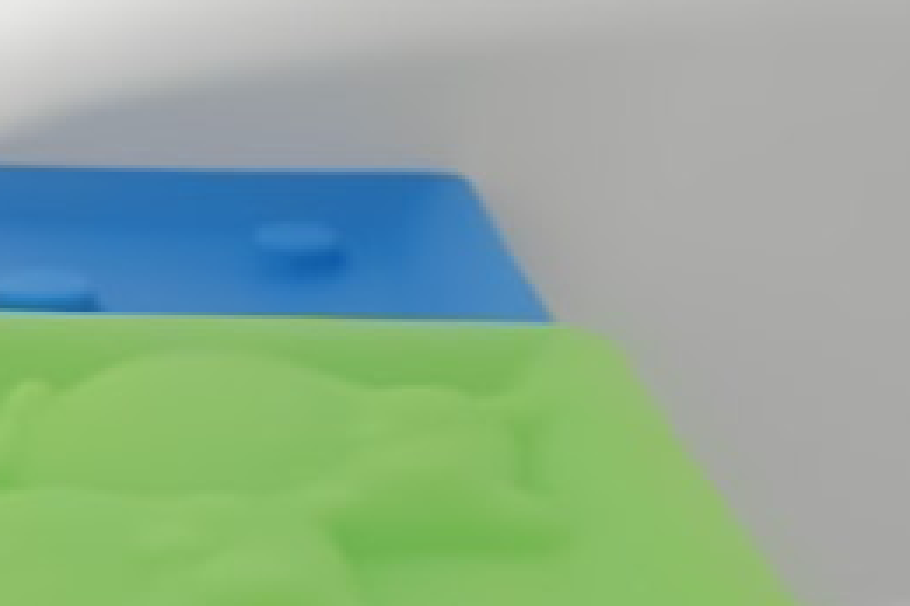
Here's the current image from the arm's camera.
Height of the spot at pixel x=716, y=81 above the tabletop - 0.000 metres.
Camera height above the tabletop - 0.161 metres.
